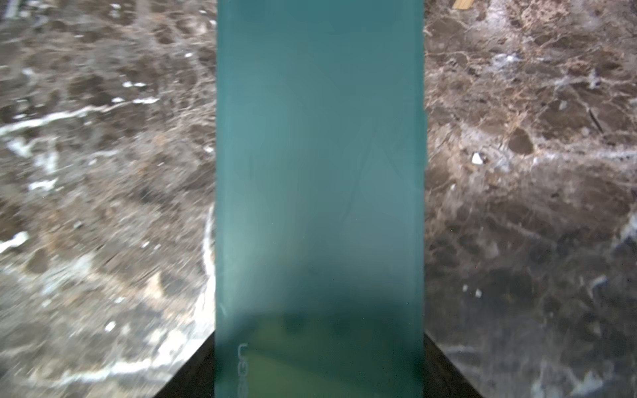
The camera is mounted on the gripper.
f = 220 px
> What depth does the camera see the surface at column 109, row 16 at?
16.9 centimetres
> What depth does the camera see the surface at column 209, row 22 at?
16.2 centimetres
> What depth does the camera see the surface at column 51, row 307 at?
14.5 centimetres
> What depth does the camera see the surface at column 60, row 100 at?
16.3 centimetres
> What depth does the camera see the surface at column 520, row 79 at?
14.3 centimetres
> What depth does the camera see the surface at column 430, row 272 at?
13.4 centimetres
